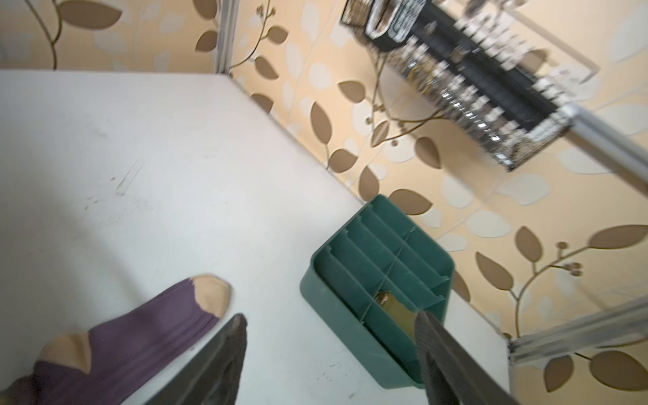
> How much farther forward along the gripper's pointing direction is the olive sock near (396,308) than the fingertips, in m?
About 0.203 m
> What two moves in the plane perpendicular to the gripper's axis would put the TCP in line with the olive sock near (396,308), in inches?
Right 4.5 in, then down 9.6 in
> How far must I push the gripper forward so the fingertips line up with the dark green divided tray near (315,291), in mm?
About 200 mm
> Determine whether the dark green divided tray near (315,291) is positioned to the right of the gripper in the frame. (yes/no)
No
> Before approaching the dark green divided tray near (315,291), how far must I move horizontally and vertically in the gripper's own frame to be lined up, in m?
Left 0.022 m, then down 0.201 m
